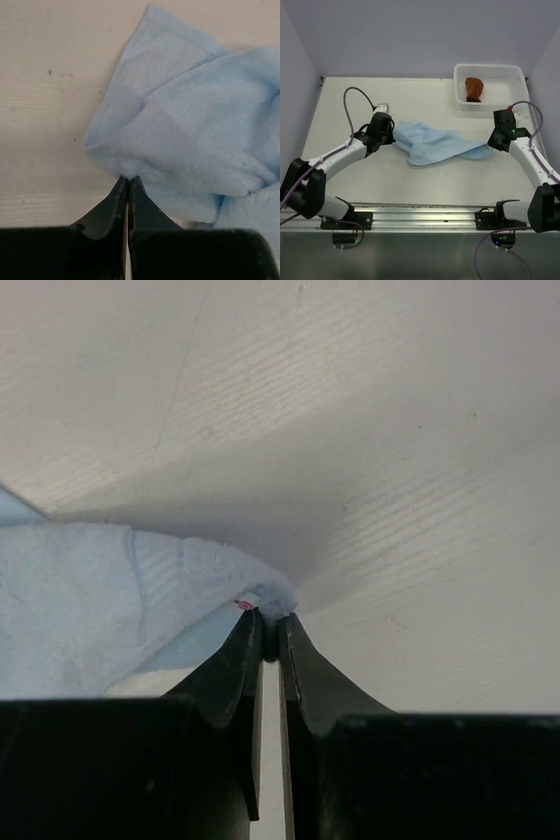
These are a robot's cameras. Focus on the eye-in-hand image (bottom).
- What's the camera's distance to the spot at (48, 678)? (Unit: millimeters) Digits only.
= 243
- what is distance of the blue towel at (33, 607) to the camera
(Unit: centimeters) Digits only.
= 23.1
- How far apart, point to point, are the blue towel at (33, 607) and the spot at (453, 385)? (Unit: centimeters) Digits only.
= 23.1
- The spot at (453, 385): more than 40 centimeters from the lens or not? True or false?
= False.
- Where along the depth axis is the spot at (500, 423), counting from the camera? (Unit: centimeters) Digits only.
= 21.5
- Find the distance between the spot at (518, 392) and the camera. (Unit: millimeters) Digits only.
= 212
